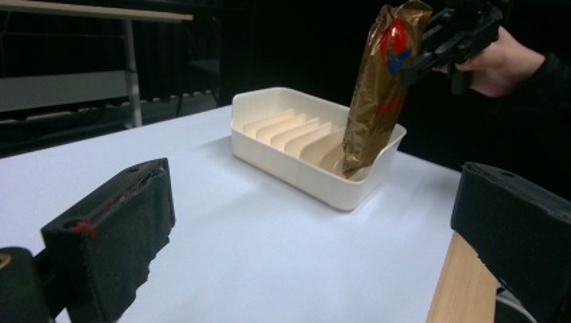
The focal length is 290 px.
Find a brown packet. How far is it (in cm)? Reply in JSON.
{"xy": [393, 43], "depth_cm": 30.2}
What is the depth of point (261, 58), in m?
1.467
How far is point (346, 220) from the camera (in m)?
0.362
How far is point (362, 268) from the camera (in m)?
0.296
